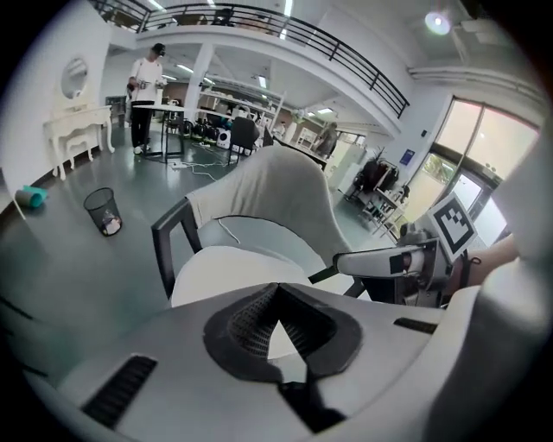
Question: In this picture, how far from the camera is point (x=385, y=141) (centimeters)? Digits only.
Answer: 280.7

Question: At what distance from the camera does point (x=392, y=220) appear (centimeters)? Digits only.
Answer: 226.9

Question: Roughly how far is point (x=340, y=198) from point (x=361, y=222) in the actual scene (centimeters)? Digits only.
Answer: 93.0

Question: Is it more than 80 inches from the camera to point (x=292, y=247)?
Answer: No.

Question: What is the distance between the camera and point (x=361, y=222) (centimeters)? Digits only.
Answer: 261.8

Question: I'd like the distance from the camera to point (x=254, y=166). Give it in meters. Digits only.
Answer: 0.390

